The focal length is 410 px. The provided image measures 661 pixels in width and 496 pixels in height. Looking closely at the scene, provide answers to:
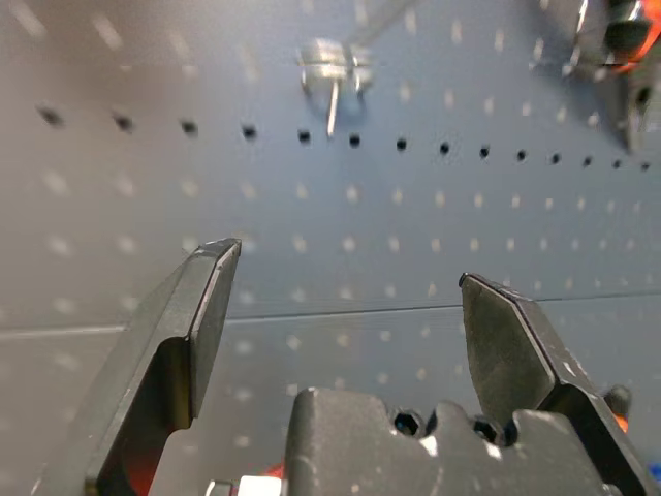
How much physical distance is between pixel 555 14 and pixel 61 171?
246mm

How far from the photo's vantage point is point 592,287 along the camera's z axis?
0.782ft

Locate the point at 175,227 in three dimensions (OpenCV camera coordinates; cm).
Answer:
(-6.3, -1.0, 17.1)

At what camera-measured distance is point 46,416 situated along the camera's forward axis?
0.554ft

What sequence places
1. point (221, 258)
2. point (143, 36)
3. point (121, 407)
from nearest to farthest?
point (121, 407) < point (221, 258) < point (143, 36)

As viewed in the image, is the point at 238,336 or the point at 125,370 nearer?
the point at 125,370

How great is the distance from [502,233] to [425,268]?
4.9 cm

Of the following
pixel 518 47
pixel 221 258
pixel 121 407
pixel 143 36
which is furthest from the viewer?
pixel 518 47

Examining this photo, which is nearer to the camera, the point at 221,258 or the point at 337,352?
the point at 221,258

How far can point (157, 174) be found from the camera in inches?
6.54

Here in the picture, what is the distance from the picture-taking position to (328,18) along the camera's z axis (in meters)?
0.179

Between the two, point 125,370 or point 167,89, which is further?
point 167,89

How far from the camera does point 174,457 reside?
0.607 ft

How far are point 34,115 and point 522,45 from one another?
22.3 centimetres

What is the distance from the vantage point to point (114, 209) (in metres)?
0.164

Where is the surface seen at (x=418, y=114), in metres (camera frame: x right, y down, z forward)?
(0.044, -0.065, 0.194)

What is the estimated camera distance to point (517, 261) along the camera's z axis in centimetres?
22.1

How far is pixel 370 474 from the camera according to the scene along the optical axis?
2.15 inches

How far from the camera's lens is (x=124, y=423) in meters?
0.064

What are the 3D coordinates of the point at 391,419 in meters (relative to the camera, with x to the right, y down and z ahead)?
(0.010, 0.026, 0.064)

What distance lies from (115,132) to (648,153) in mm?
286

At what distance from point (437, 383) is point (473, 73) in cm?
16.1

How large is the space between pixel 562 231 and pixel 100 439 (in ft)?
0.787
